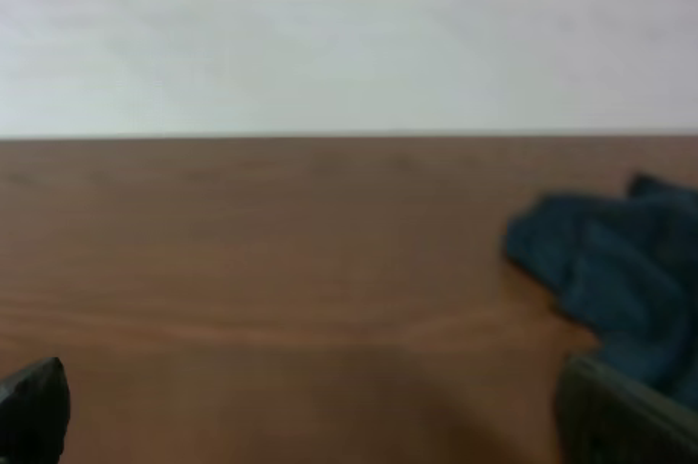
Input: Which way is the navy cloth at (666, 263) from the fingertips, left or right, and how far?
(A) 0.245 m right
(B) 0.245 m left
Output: A
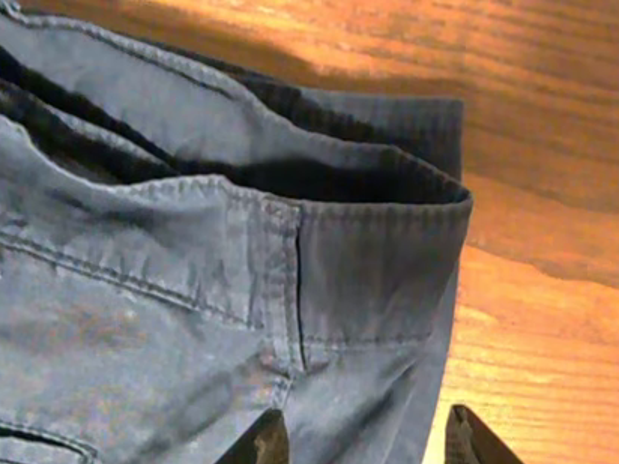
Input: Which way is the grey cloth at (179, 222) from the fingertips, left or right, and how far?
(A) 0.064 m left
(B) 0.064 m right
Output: A
